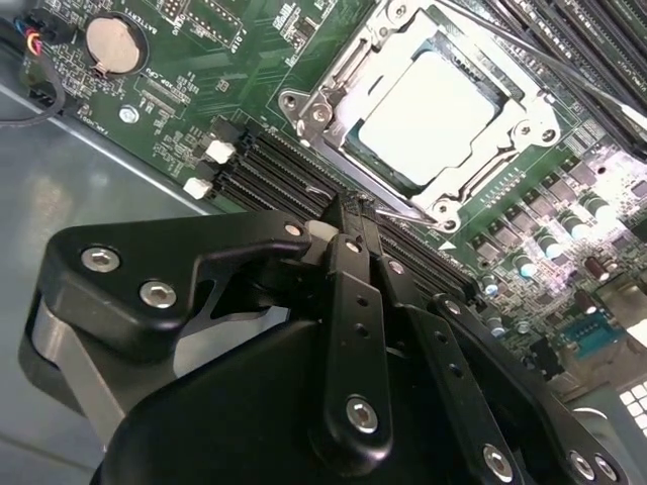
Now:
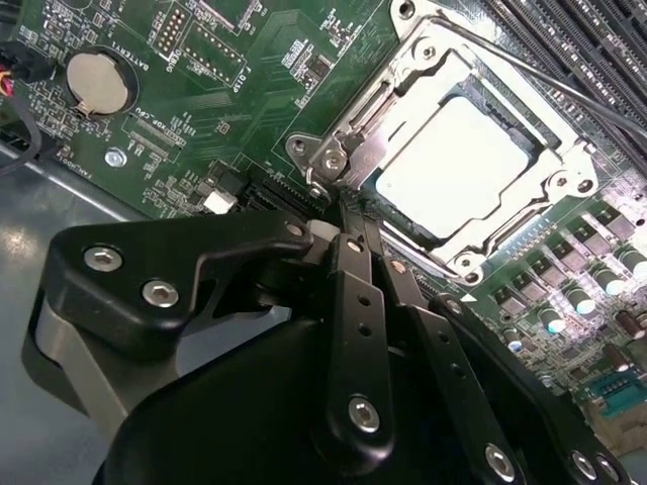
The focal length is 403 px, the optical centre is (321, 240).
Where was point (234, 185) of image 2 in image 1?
[231, 133]
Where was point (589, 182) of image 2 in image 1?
[552, 132]
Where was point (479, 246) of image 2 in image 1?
[455, 194]
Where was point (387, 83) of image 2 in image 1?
[365, 40]
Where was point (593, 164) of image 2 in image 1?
[555, 114]
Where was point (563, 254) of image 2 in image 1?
[531, 200]
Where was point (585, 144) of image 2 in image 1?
[545, 95]
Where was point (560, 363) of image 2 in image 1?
[536, 309]
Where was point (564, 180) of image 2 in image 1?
[528, 129]
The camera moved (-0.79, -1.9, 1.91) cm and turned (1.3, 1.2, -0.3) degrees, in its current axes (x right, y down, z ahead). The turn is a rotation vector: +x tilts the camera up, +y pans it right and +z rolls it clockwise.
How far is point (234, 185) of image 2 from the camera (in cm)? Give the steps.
Match in image 1: (231, 133)
Lens distortion: small
With the camera's turn undone = (231, 133) rotated by (-1.3, -1.2, 0.3) degrees = (223, 142)
Parallax in y = 142 - 185 = -43 px
Pixels from centre = 142 - 240 = -98 px
Depth = (focal length * move down - pixels from centre * move ahead) / parallax = (403 * (-1.9) - (-98) * 1.91) / (-43) = (-765.7 - (-187.18)) / (-43) = -578.52 / (-43) = 13.5 cm
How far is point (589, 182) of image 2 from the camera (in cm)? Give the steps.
Match in image 1: (552, 132)
Lens distortion: small
With the camera's turn undone = (552, 132) rotated by (-1.3, -1.2, 0.3) degrees = (540, 144)
Parallax in x = 540 - 589 = -49 px
Pixels from centre = 540 - 321 = 219 px
Depth = (focal length * move right - pixels from centre * move ahead) / parallax = (403 * (-0.79) - 219 * 1.91) / (-49) = (-318.37 - 418.29) / (-49) = -736.66 / (-49) = 15.0 cm
